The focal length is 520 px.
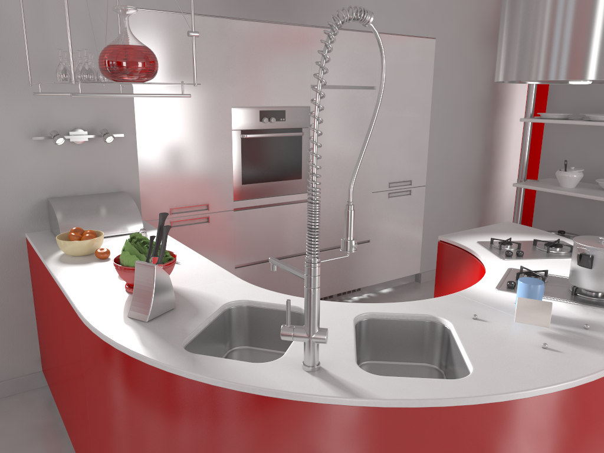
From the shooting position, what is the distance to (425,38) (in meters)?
4.04

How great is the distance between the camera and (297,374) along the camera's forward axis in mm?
1375

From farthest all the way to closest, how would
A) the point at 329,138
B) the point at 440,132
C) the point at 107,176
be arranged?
the point at 440,132 > the point at 329,138 > the point at 107,176

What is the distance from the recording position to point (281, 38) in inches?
131

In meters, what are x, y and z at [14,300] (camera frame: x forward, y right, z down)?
(2.76, -1.51, 0.39)

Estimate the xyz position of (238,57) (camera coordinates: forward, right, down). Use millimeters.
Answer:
(3190, -390, -1031)

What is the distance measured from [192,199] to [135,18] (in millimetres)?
1054

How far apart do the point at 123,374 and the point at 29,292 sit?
1.55 meters

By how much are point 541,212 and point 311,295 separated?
154 inches

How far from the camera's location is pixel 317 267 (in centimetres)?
132

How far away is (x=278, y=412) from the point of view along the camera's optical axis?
131cm

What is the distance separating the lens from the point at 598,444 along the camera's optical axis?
1.49 m

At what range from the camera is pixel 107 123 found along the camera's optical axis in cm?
284

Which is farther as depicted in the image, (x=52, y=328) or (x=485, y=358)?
(x=52, y=328)

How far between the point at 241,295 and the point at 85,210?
120 cm

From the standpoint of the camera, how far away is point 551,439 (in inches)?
54.3

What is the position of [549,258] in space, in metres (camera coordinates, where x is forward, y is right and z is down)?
(2.37, 1.12, 0.15)

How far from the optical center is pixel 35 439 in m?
2.47

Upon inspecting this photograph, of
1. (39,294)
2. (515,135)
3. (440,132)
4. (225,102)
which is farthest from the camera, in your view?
(515,135)

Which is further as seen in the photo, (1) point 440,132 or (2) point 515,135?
(2) point 515,135

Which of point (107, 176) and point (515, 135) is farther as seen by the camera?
point (515, 135)

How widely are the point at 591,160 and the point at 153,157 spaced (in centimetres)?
342

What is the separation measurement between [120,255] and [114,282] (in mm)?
122
